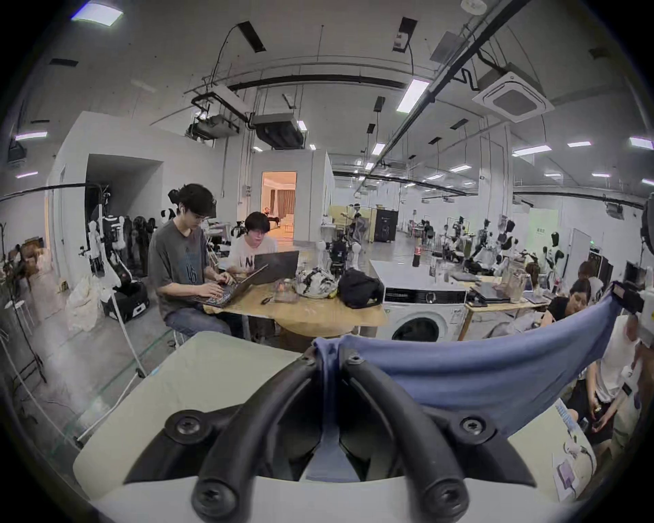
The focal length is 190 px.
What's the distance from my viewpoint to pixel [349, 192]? 25.3 ft
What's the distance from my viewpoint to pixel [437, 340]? 3.8 ft
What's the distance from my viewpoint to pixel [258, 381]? 2.2 ft
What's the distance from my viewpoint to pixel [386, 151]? 20.0 ft
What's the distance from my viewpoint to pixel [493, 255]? 11.5 ft
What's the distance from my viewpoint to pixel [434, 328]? 3.7 ft
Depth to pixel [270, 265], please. 4.0 ft
